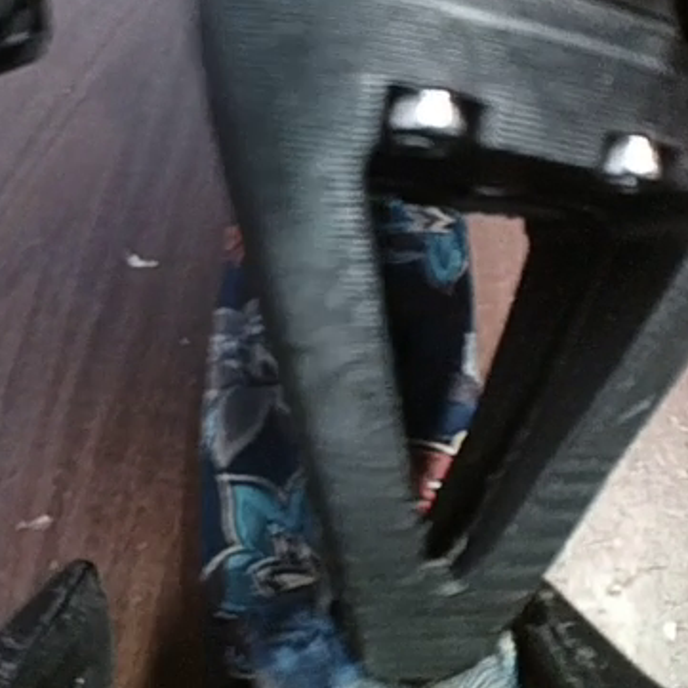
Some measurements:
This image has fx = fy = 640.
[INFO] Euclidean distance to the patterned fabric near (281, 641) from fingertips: 0.016 m.
